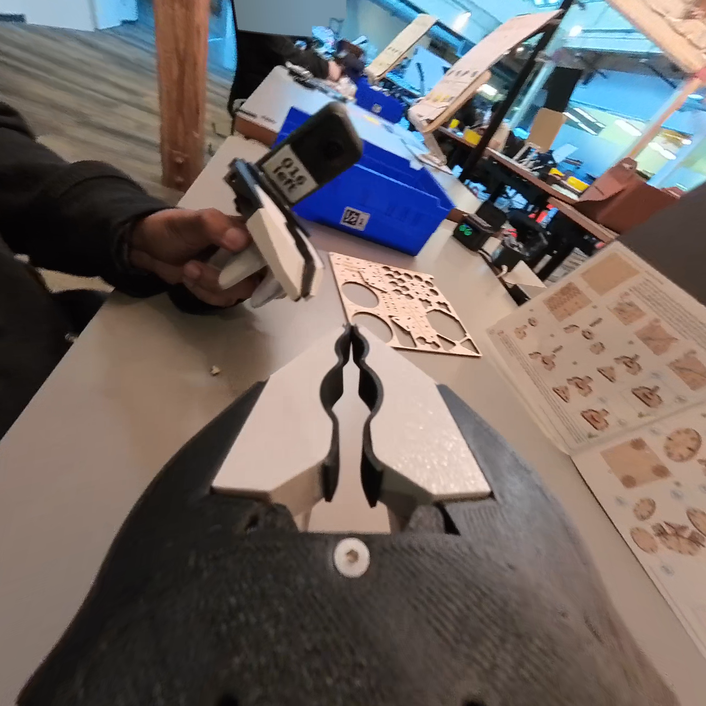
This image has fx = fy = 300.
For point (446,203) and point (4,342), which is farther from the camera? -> point (446,203)
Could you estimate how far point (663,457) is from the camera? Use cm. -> around 26.8 cm
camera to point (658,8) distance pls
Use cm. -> around 430.7 cm
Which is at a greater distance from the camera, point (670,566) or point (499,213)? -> point (499,213)
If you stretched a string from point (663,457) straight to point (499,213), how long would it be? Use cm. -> around 58.1 cm
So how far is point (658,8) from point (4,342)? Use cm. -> around 798.5 cm
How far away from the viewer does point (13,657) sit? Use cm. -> around 11.6 cm
